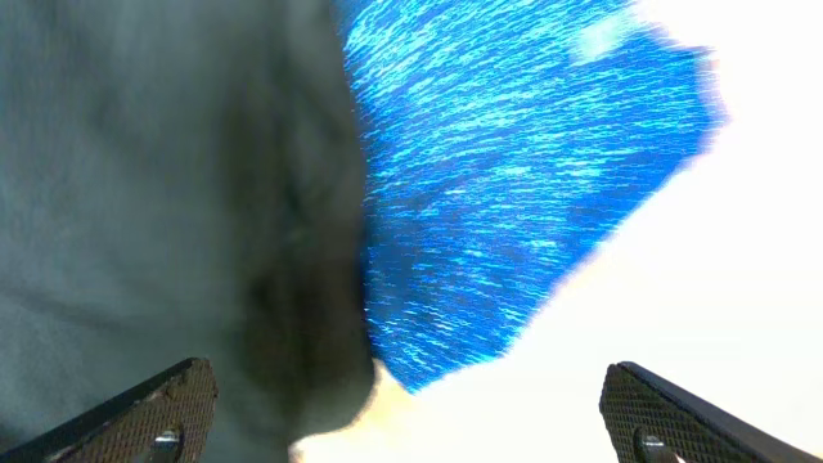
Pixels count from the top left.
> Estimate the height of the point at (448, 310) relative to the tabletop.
Its height is 5.0 centimetres.
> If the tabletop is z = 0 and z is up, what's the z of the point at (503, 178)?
It's 4.7 centimetres up.
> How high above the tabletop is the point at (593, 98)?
Its height is 4.1 centimetres.
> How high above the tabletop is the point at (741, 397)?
It's 0.0 centimetres up.
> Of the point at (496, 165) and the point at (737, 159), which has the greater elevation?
The point at (496, 165) is higher.
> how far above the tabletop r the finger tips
The tips are 13.2 centimetres up.
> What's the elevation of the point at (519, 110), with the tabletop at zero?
Its height is 4.2 centimetres.
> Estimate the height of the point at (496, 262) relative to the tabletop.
It's 5.3 centimetres up.
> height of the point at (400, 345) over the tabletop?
Its height is 4.4 centimetres.
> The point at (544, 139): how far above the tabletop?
Its height is 4.4 centimetres.
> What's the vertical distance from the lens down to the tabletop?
It's 21.6 centimetres up.
